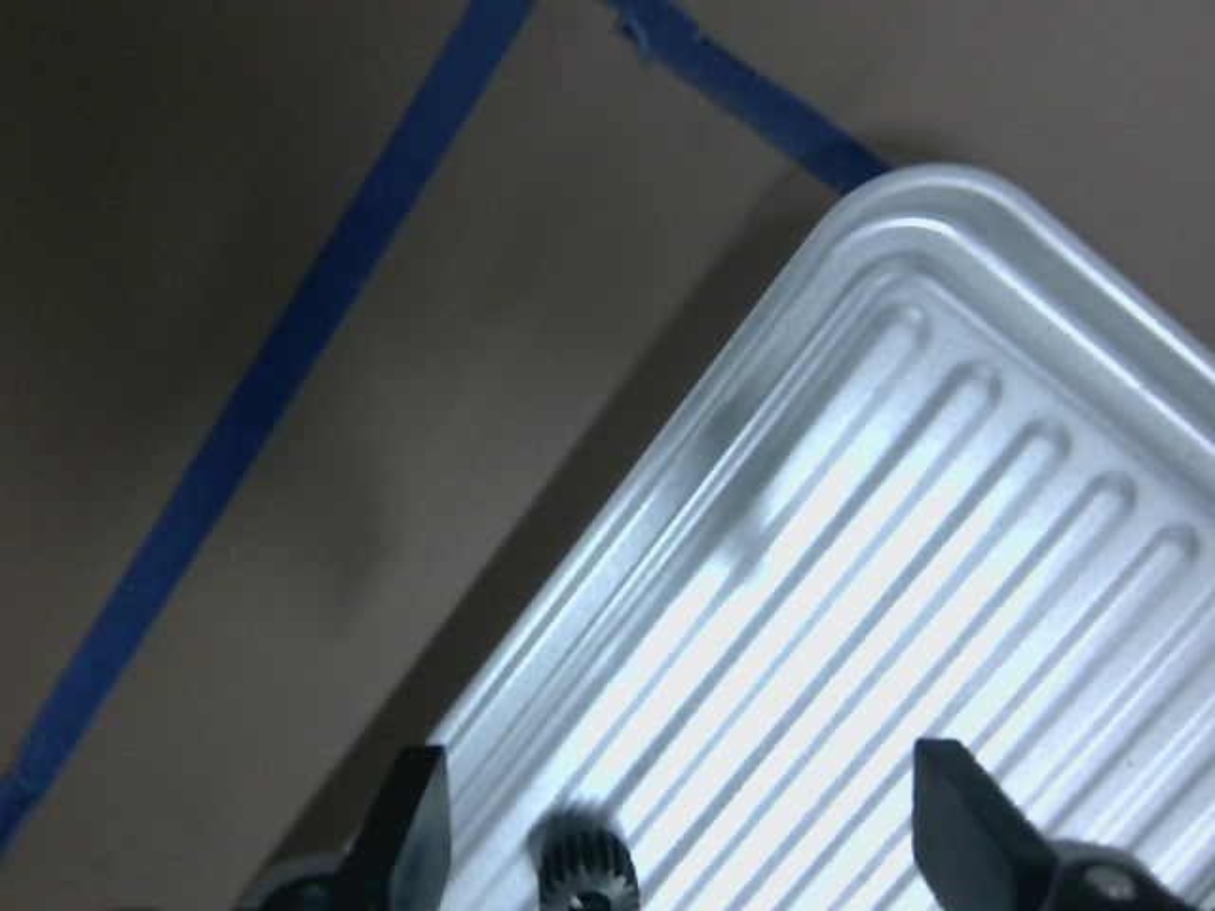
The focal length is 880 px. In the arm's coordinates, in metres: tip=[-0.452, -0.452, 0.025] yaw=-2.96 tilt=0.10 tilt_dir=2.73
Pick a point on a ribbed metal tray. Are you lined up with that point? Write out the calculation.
Ribbed metal tray: pixel (760, 378)
Spot straight below the gripper: (653, 694)
Offset right in the image: about 0.023 m
Offset up in the image: about 0.069 m
Image right, in the arm's axes = (cos(yaw), sin(yaw)) = (cos(-2.96), sin(-2.96)) = (-0.984, -0.181)
Image up, in the arm's axes = (-sin(yaw), cos(yaw)) = (0.181, -0.984)
Move = offset right * image right + offset up * image up = 0.023 * (-0.984, -0.181) + 0.069 * (0.181, -0.984) = (-0.010, -0.072) m
New position = tip + move = (-0.452, -0.452) + (-0.010, -0.072) = (-0.462, -0.524) m
Distance to move = sqrt((-0.010)^2 + (-0.072)^2) = 0.073 m
Lined up (within 0.02 m)? 0.073 >= 0.02, so no
